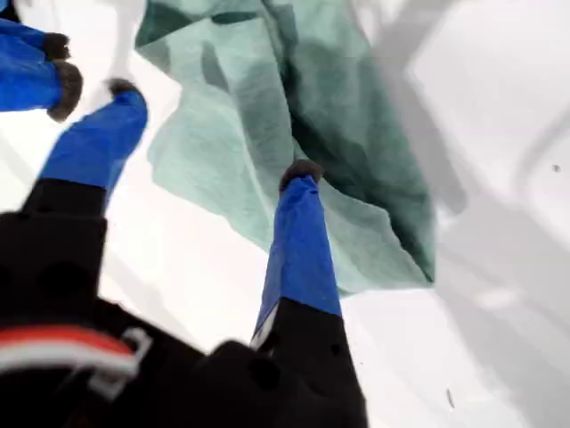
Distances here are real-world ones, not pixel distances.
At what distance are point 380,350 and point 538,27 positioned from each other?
0.684ft

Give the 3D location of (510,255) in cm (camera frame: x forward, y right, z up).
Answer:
(23.4, 12.1, -2.2)

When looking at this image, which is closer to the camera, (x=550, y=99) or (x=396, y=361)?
(x=550, y=99)

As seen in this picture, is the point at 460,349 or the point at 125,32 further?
the point at 125,32

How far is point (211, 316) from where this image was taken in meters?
0.39

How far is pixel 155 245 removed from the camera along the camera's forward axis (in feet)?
1.36

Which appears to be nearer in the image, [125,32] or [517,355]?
[517,355]

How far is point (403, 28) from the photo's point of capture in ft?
0.77

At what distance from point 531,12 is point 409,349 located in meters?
0.20

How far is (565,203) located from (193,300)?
11.88 inches

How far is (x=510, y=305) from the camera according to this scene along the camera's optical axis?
24.1cm

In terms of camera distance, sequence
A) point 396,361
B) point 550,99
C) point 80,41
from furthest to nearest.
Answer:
1. point 80,41
2. point 396,361
3. point 550,99

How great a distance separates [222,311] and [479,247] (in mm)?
225

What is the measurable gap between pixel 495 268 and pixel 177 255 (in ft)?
0.87

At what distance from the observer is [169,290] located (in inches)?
16.61

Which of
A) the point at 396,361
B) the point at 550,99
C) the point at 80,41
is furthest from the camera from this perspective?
the point at 80,41

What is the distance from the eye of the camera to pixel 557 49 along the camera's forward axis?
198 millimetres

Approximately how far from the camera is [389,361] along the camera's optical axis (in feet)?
0.97

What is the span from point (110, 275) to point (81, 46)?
9.19 inches

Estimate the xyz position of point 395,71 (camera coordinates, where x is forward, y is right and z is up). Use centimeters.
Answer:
(24.2, 6.3, 7.9)

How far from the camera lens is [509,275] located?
237mm

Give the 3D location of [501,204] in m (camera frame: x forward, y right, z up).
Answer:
(0.229, 0.114, 0.005)

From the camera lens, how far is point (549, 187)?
0.21m
